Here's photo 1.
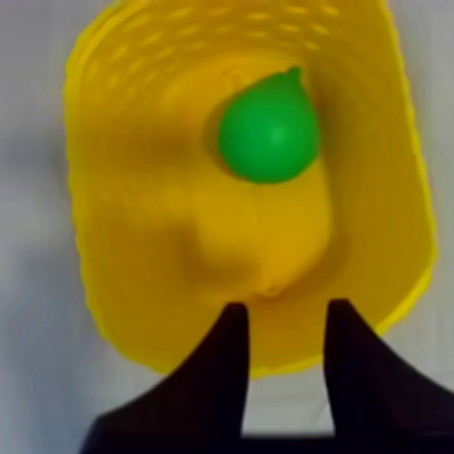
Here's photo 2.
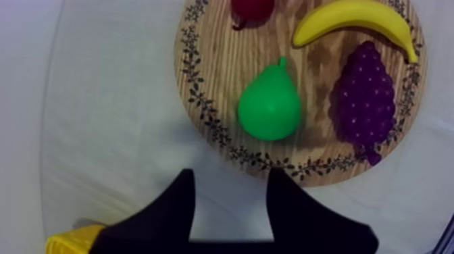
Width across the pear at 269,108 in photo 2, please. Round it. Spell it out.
Three inches.
